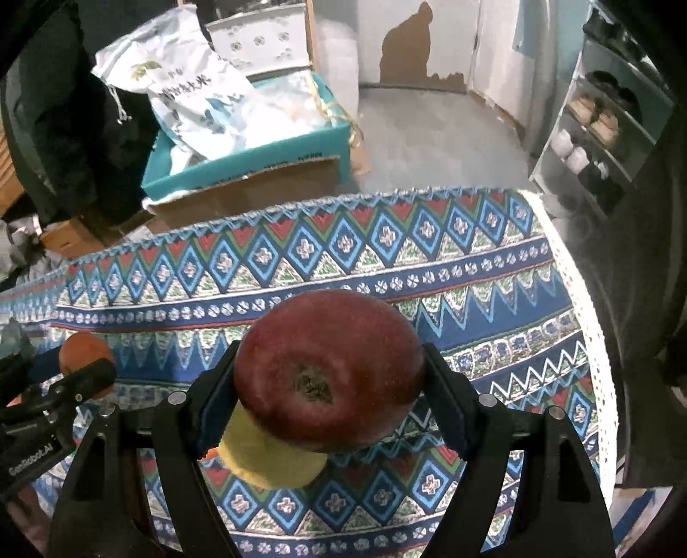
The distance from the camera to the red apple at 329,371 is 7.7cm.
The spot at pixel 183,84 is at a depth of 31.9cm.
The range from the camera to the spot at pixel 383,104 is 109.7cm.
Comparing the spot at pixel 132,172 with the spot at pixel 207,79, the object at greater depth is the spot at pixel 132,172.
